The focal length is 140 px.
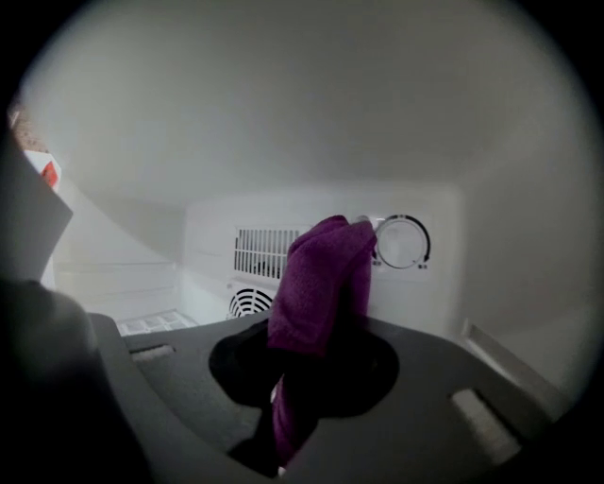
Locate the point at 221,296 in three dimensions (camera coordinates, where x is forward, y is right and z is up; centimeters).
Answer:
(15.2, -10.1, -6.7)

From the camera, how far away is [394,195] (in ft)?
0.31

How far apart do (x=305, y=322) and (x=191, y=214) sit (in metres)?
0.23

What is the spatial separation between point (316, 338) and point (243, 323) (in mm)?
45

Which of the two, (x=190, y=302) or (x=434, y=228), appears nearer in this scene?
(x=434, y=228)

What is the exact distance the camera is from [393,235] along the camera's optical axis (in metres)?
0.10

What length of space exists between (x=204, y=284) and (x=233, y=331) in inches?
5.42

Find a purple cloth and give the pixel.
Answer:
(321, 279)

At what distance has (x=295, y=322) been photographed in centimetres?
6.9

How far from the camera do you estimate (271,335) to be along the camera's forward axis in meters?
0.07

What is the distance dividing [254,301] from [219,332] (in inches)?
2.50

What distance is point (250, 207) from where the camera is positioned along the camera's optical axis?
5.51 inches

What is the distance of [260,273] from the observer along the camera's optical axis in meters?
0.13

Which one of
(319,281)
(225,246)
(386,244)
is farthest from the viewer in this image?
(225,246)

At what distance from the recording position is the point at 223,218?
0.509 ft

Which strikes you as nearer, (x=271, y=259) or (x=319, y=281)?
(x=319, y=281)

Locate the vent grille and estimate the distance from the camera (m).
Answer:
(262, 252), 0.133 m

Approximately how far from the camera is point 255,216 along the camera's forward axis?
0.14m

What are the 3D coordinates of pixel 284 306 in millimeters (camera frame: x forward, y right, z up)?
(75, -11, -36)

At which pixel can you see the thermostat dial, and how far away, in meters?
(403, 243), 0.093 meters
